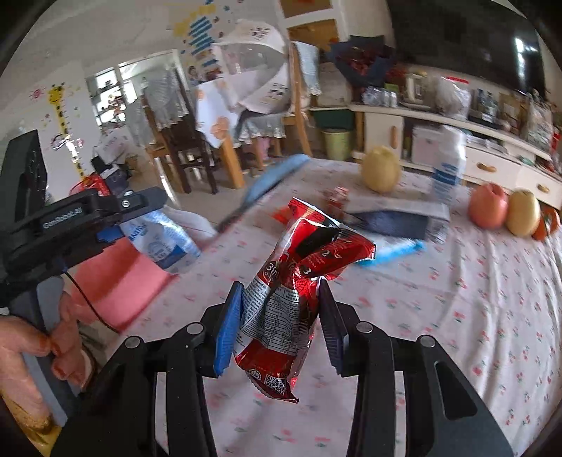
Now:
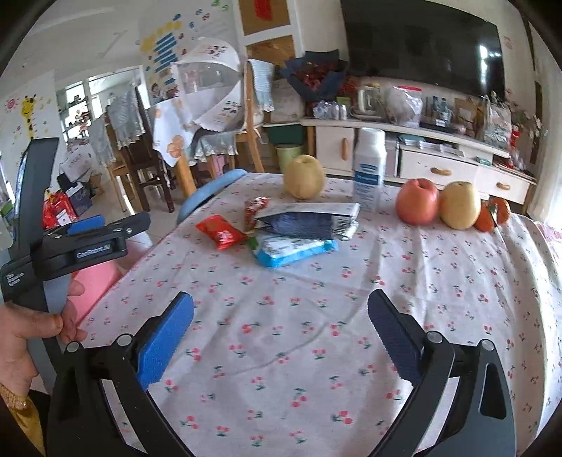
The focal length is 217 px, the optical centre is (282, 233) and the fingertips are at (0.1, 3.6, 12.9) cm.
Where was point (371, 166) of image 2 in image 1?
[452, 167]
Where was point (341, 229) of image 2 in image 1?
[436, 231]
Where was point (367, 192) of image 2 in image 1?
[445, 191]
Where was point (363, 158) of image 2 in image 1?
[446, 157]
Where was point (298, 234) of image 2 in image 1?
[394, 233]
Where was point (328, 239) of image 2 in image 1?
[419, 239]
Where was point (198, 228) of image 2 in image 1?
[276, 218]
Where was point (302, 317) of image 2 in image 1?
[399, 319]
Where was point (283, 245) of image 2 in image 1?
[377, 243]
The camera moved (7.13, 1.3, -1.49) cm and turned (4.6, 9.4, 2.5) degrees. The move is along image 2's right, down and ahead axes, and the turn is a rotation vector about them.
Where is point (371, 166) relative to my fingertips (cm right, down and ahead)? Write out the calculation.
In image 1: (452, 167)
Lens distortion: too large to triangulate
Depth by eye ≈ 29.7 cm
Right of the camera ≈ 13.4 cm
Down from the camera ≈ -10.0 cm
Offset = (right, down, depth) − fingertips = (13.4, -10.0, 29.7) − (0.1, 3.6, 12.9) = (13.3, -13.6, 16.8) cm
Between the fingers? no
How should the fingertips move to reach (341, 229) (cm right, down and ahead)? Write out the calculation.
In image 1: (436, 231)
Lens distortion: too large to triangulate
Depth by eye ≈ 23.6 cm
Right of the camera ≈ 6.6 cm
Down from the camera ≈ -0.4 cm
Offset = (right, down, depth) − fingertips = (6.6, -0.4, 23.6) − (0.1, 3.6, 12.9) = (6.5, -4.0, 10.7) cm
Between the fingers? no
